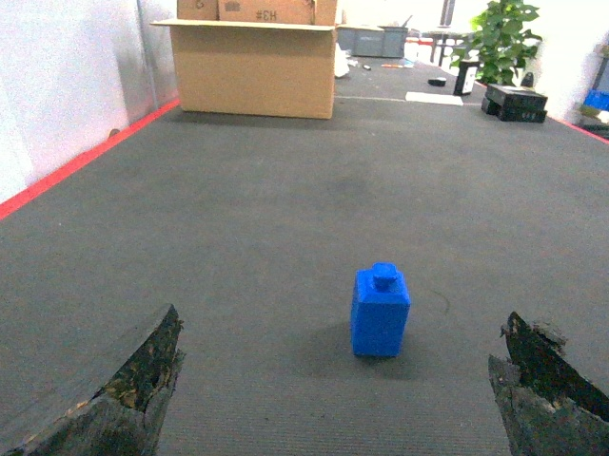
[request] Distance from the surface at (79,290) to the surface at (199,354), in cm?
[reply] 18.5 centimetres
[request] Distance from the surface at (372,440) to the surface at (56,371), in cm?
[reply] 28.5 centimetres
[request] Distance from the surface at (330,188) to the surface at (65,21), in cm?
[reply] 64.2 centimetres
